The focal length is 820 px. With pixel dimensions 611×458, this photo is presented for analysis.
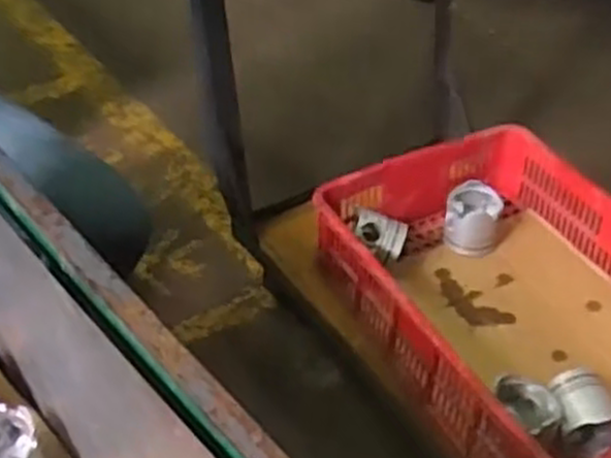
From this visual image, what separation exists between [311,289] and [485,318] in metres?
0.279

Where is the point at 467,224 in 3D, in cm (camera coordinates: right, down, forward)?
(26.4, -0.8, 134.5)

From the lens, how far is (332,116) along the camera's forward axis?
188.8 centimetres

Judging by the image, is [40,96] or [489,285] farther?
[40,96]

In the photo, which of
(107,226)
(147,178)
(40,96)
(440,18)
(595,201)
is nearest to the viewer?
(107,226)

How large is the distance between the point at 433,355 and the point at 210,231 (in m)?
0.678

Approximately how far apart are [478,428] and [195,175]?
0.921m

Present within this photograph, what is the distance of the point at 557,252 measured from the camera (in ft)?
4.411

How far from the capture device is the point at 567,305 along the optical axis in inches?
50.22

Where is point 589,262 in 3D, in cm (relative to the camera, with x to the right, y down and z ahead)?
(45.6, 5.4, 131.4)

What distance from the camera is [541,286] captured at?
1.305 metres

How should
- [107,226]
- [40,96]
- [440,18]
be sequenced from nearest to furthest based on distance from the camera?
[107,226], [440,18], [40,96]

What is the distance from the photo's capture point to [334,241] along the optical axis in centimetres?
129.6

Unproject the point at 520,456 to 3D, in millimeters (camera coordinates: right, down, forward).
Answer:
(257, 272, 982)

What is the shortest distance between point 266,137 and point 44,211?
122.9cm

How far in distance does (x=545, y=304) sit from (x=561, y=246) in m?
0.121

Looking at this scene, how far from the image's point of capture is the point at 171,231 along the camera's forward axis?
5.290 ft

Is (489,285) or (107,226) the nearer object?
(107,226)

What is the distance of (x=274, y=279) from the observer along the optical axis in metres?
1.392

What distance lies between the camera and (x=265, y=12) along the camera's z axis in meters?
2.266

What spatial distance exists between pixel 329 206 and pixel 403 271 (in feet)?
0.540

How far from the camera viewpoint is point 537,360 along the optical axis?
1.223 metres

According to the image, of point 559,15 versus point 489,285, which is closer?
point 489,285
